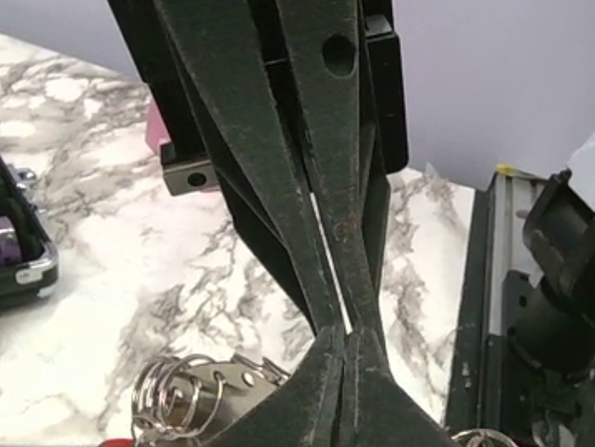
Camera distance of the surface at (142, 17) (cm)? roughly 16.7 cm
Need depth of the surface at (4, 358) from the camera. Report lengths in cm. roughly 40.3 cm
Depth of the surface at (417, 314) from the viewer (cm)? roughly 50.7 cm
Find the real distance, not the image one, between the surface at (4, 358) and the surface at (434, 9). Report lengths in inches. roughly 20.0 in
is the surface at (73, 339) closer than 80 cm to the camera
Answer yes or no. yes
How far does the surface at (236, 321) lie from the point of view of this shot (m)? roughly 0.465 m
